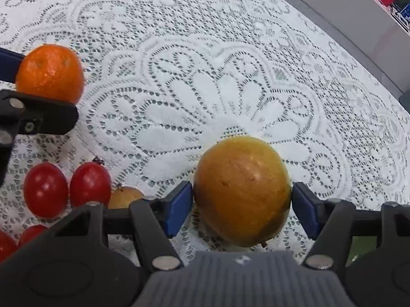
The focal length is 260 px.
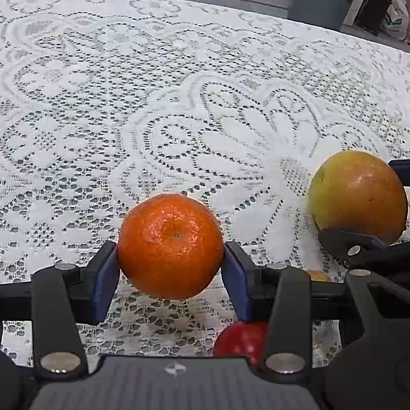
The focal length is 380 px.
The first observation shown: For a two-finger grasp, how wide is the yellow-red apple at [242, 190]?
~52mm

